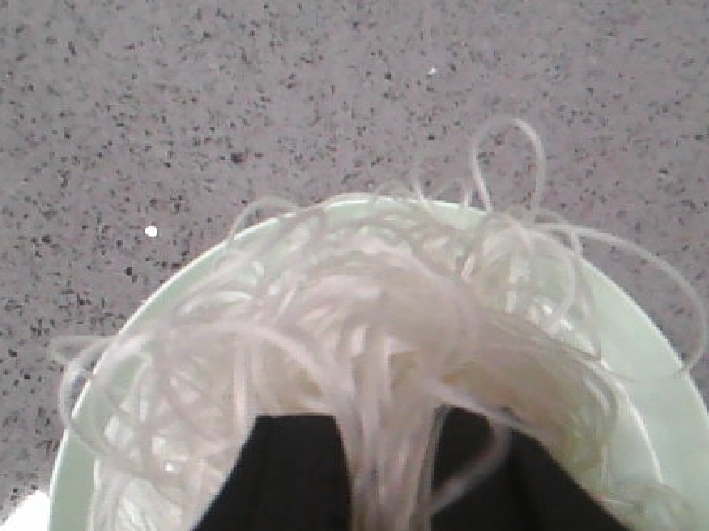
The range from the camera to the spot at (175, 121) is 28.3 centimeters.
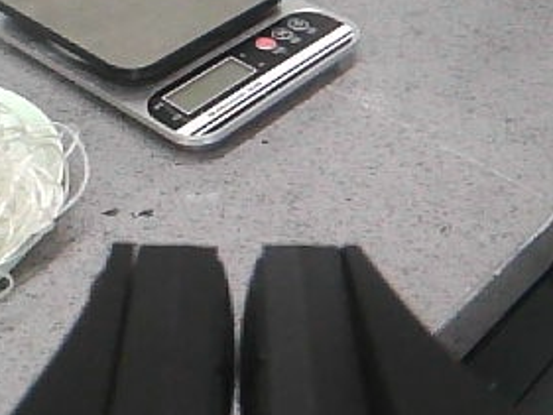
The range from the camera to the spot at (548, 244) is 48.2 centimeters.
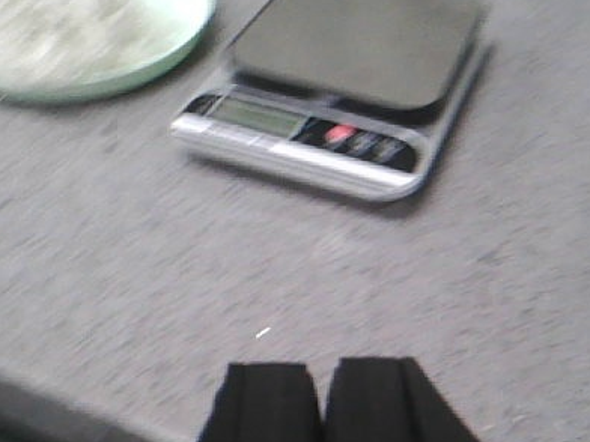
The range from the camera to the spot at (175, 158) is 43.0 centimeters.
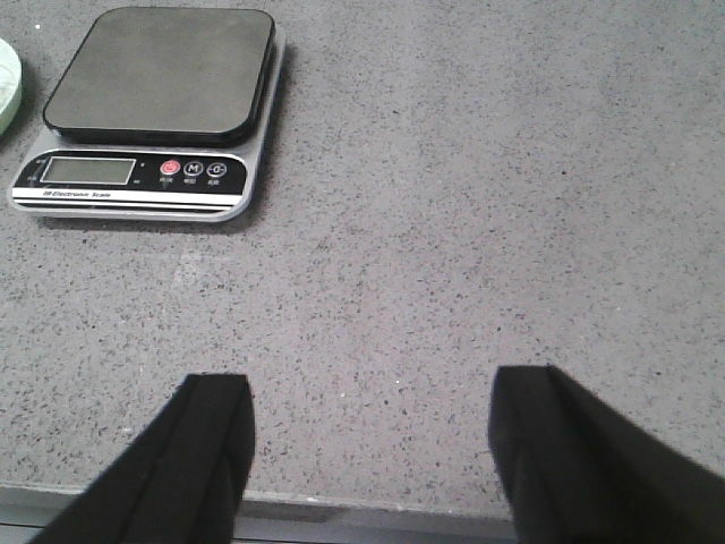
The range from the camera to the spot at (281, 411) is 27.9 centimeters.
